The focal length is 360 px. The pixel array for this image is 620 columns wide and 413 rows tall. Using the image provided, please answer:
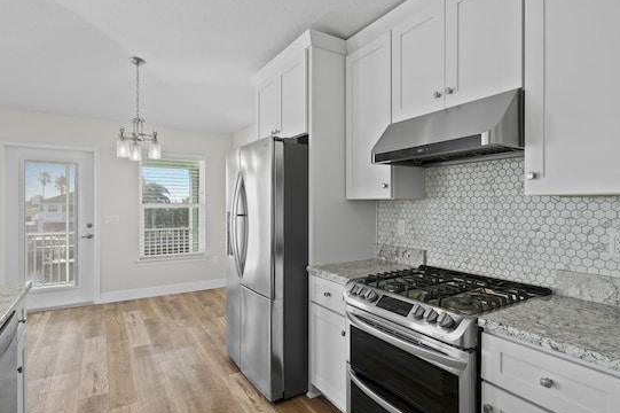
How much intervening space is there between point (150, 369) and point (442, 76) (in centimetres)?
305

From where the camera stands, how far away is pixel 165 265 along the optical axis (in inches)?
214

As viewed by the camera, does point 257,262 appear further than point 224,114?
No

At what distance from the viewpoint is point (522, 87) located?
152 centimetres

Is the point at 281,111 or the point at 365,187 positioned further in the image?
the point at 281,111

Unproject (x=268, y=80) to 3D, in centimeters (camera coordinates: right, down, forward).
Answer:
(-35, -107, 306)

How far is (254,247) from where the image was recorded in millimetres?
2625

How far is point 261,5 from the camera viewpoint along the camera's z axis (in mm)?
2162

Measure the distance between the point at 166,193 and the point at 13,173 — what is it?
1783mm

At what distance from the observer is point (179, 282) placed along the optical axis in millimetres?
5544

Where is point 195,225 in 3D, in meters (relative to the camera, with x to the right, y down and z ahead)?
(-1.80, 0.30, 5.71)

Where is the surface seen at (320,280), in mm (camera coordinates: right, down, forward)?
(70, 488, 2381)

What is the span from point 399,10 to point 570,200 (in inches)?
55.6

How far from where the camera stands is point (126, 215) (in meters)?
5.17

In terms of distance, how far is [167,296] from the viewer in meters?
5.34

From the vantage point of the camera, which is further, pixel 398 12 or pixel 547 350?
pixel 398 12

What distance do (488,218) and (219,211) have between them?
4.56 meters

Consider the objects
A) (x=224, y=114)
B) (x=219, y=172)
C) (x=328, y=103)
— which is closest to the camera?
(x=328, y=103)

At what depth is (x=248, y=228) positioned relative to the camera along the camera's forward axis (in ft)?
8.88

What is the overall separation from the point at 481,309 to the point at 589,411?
1.45 ft

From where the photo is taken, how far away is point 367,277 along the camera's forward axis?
2.04 metres

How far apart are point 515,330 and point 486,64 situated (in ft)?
3.88

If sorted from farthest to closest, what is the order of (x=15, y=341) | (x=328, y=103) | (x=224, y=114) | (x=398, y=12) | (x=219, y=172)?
(x=219, y=172) > (x=224, y=114) > (x=328, y=103) > (x=398, y=12) > (x=15, y=341)
